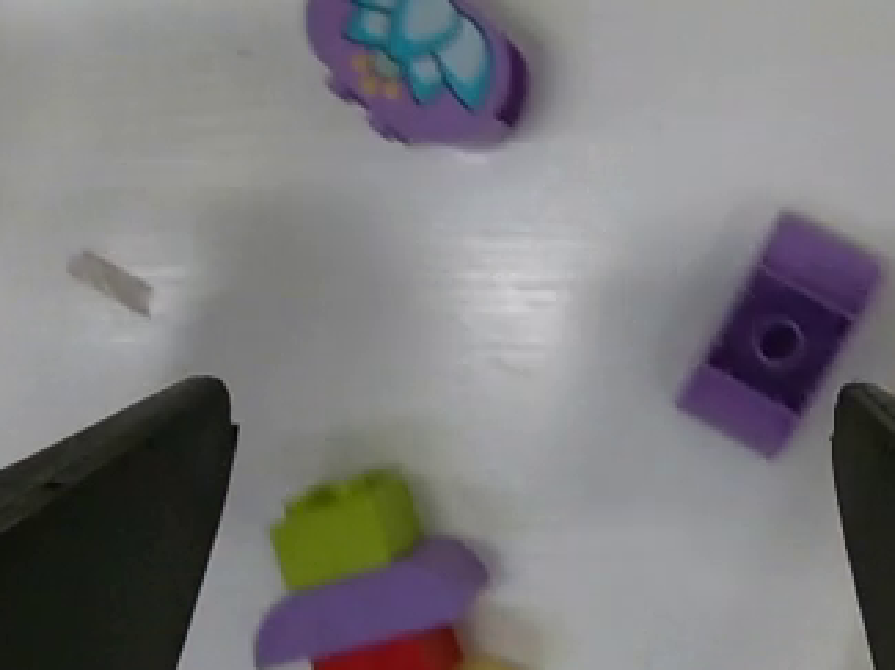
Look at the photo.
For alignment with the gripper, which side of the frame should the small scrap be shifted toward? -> right
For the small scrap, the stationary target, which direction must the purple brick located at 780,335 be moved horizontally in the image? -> left
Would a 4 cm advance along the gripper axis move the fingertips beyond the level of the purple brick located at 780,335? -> no
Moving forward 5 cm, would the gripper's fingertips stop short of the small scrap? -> yes
